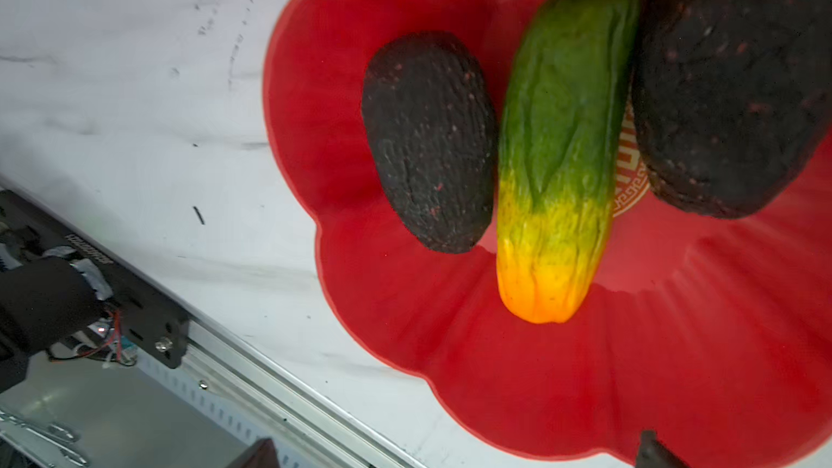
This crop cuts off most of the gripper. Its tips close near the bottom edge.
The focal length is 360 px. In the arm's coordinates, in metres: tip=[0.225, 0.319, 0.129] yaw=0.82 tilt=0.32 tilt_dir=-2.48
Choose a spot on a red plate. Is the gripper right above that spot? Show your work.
Red plate: at (680, 384)
Going straight down, the gripper lands at: (504, 298)
Gap right in the picture ≈ 0.080 m
Gap up in the picture ≈ -0.033 m
Picture right, in the arm's axes = (cos(yaw), sin(yaw)) = (cos(0.82), sin(0.82)) = (0.682, 0.731)
Picture up, in the arm's axes = (-sin(yaw), cos(yaw)) = (-0.731, 0.682)
Move = gap right × picture right + gap up × picture up = 0.080 × (0.682, 0.731) + (-0.033) × (-0.731, 0.682) = (0.079, 0.036) m
Target = tip + move = (0.225, 0.319) + (0.079, 0.036) = (0.304, 0.355) m
Distance to move = √(0.079² + 0.036²) = 0.087 m
Lined up (within 0.02 m)? 0.087 ≥ 0.02, so no
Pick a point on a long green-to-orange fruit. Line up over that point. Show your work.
Long green-to-orange fruit: at (561, 140)
Going straight down, the gripper lands at: (504, 298)
Gap right in the picture ≈ 0.017 m
Gap up in the picture ≈ 0.067 m
Picture right, in the arm's axes = (cos(yaw), sin(yaw)) = (cos(0.82), sin(0.82)) = (0.682, 0.731)
Picture up, in the arm's axes = (-sin(yaw), cos(yaw)) = (-0.731, 0.682)
Move = gap right × picture right + gap up × picture up = 0.017 × (0.682, 0.731) + 0.067 × (-0.731, 0.682) = (-0.037, 0.058) m
Target = tip + move = (0.225, 0.319) + (-0.037, 0.058) = (0.188, 0.377) m
Distance to move = √((-0.037)² + 0.058²) = 0.069 m
Lined up before moving (within 0.02 m)? 0.069 ≥ 0.02, so no
